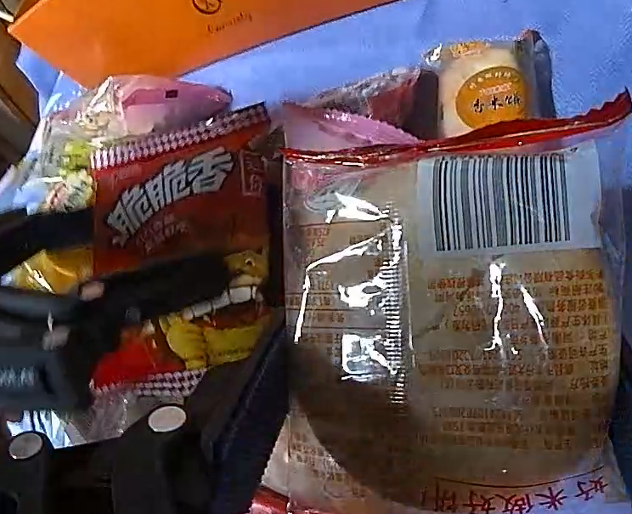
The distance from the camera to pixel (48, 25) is 12.0 in.
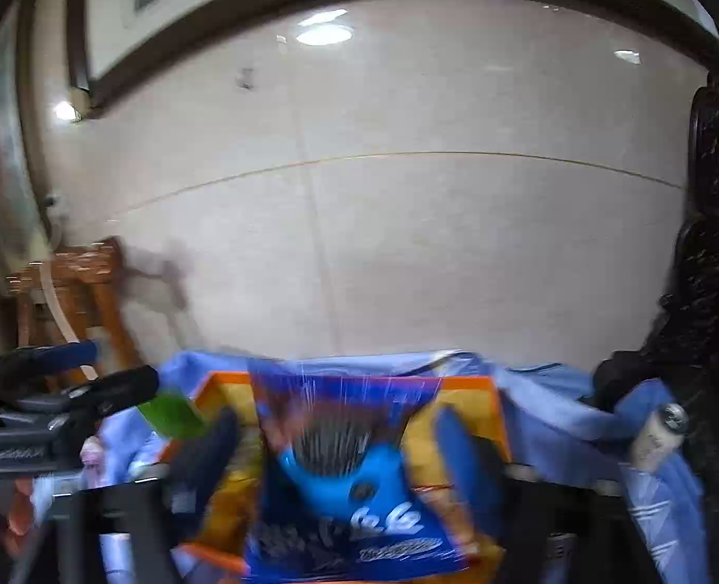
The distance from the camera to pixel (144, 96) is 13.8 in.
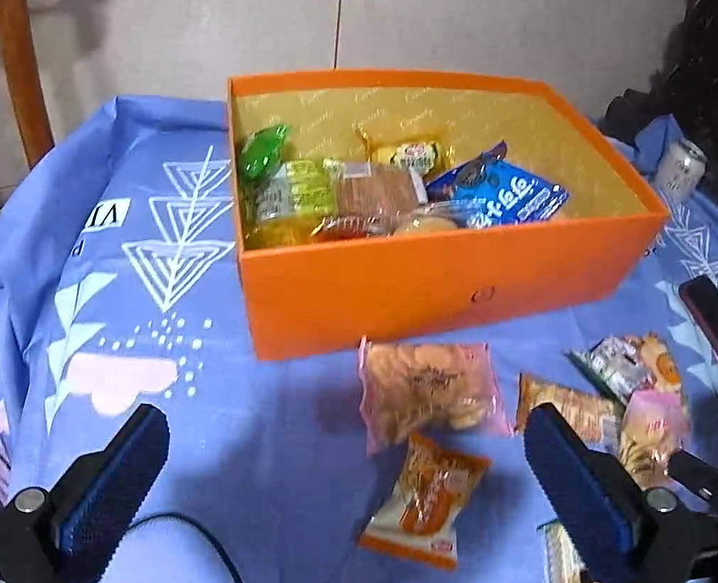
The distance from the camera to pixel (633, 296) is 15.0 in.
